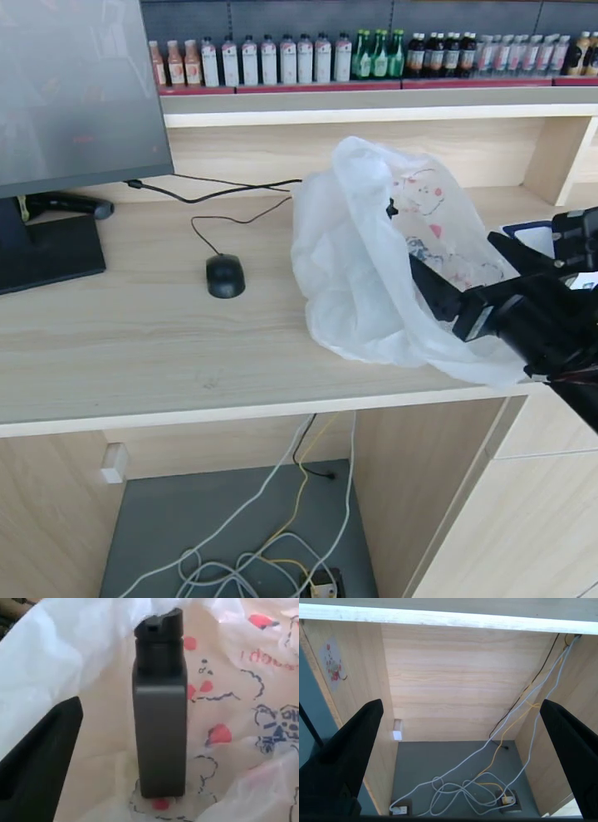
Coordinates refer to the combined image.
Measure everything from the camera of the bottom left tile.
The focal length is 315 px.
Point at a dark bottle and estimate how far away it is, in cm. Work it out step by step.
Location: (161, 710)
Opposite edges: (133, 703), (186, 703)
Apparent span = 186 - 133 = 53 px
Real span ≈ 3.3 cm
Distance from the camera = focal length × real span / apparent span = 315 × 3.3 / 53 = 19.6 cm
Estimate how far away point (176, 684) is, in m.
0.192
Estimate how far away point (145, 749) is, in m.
0.214
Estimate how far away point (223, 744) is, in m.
0.286
